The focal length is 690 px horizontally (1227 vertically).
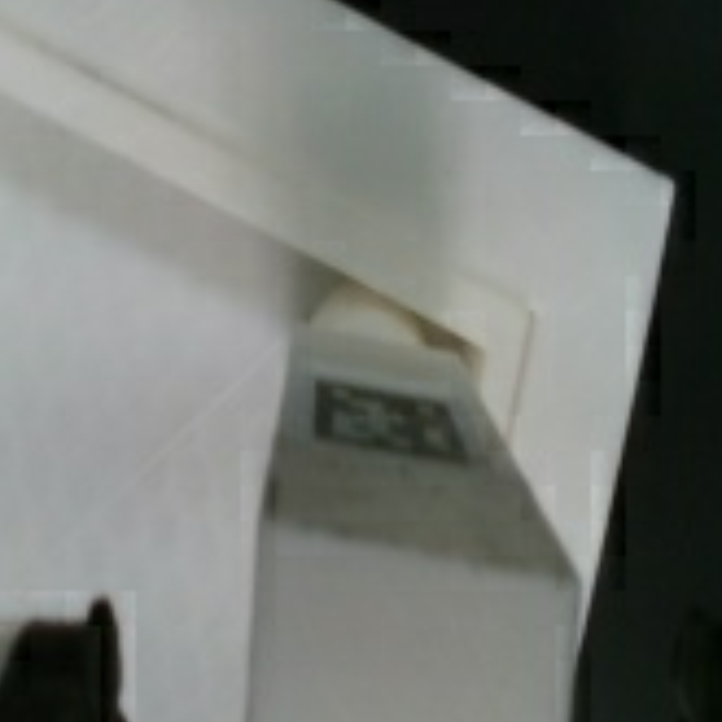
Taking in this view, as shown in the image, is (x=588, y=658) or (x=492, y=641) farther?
(x=588, y=658)

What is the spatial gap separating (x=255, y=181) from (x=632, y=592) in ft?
0.345

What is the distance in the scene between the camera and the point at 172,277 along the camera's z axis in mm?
155

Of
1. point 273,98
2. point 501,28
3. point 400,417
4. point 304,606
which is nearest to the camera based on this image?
point 304,606

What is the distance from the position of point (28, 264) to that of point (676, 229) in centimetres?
14.6

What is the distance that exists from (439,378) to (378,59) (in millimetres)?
36

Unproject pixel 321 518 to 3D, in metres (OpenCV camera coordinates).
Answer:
(-0.004, 0.009, 0.069)

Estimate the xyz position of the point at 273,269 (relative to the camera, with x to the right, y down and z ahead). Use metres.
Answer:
(-0.020, -0.012, 0.155)

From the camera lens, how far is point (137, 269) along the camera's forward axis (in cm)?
15.5

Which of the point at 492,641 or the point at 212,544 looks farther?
the point at 212,544

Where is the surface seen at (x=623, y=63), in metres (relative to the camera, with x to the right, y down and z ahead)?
(0.058, -0.037, 0.152)

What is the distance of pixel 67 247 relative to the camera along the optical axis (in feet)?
0.507

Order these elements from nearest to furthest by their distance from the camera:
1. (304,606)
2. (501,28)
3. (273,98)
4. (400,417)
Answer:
1. (304,606)
2. (400,417)
3. (273,98)
4. (501,28)

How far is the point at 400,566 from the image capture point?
67 millimetres

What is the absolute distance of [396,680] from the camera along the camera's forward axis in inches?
2.67

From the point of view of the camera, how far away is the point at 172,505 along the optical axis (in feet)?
0.532

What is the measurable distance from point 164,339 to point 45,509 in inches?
1.45

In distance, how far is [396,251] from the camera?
130mm

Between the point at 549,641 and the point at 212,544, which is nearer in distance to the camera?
the point at 549,641

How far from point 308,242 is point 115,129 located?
0.123 feet

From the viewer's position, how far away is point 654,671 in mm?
170

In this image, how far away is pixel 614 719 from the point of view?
17.2 centimetres
